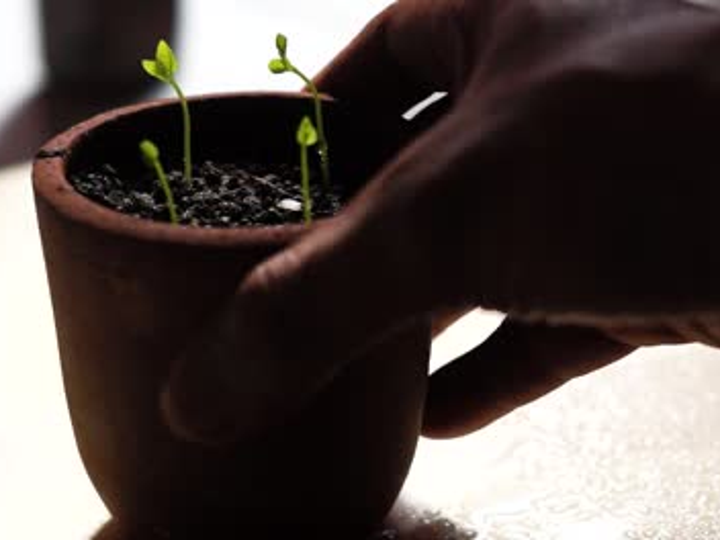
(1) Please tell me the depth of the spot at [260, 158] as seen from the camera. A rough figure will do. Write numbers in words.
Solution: Three hundred thirty-seven millimetres.
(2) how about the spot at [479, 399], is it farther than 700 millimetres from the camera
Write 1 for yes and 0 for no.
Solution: 0
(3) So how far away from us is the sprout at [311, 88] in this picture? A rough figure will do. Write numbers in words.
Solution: Three hundred twenty-seven millimetres.
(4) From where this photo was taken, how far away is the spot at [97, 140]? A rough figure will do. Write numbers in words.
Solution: Three hundred twenty millimetres.
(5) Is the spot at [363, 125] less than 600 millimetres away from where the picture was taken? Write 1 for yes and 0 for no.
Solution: 1
